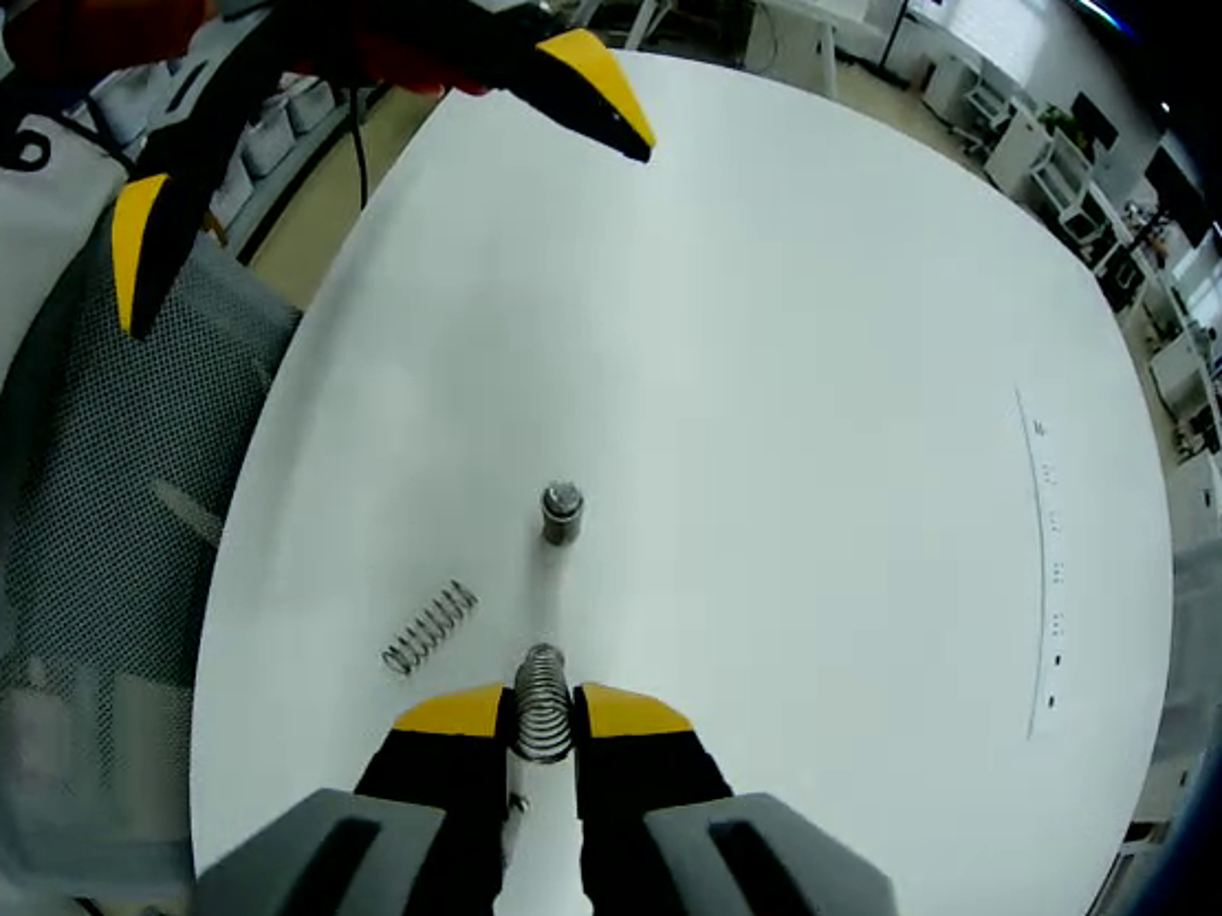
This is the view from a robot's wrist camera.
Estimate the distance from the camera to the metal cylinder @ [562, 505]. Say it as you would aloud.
One hundred sixty-four millimetres.
